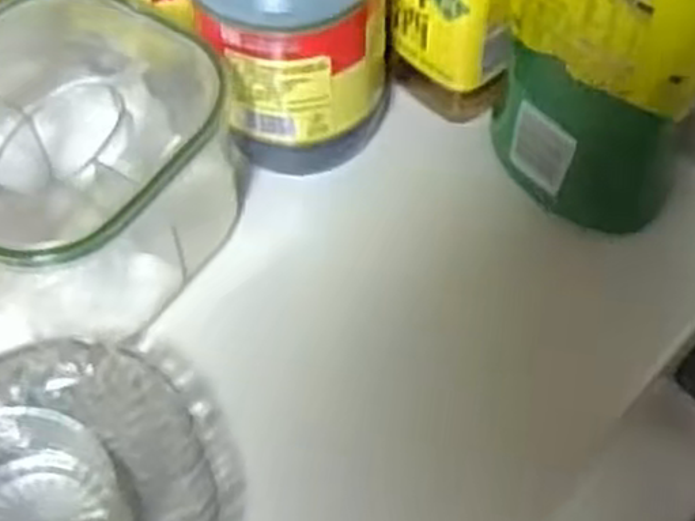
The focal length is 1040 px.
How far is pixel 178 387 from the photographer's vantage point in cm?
46.0

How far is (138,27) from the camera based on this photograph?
48.3cm

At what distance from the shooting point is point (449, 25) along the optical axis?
484 millimetres

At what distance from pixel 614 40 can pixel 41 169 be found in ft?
0.876

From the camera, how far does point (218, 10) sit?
1.421 ft

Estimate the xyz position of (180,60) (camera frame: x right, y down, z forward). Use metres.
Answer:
(-0.082, -0.098, 0.500)

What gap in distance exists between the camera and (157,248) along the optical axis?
49.1cm

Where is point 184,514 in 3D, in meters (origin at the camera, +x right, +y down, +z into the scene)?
(-0.068, 0.104, 0.435)

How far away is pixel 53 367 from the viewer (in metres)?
0.468

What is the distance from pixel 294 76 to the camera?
1.515 ft

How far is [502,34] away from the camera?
0.480 meters

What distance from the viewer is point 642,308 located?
53.2 cm

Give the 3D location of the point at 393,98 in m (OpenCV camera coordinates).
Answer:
(0.024, -0.088, 0.557)
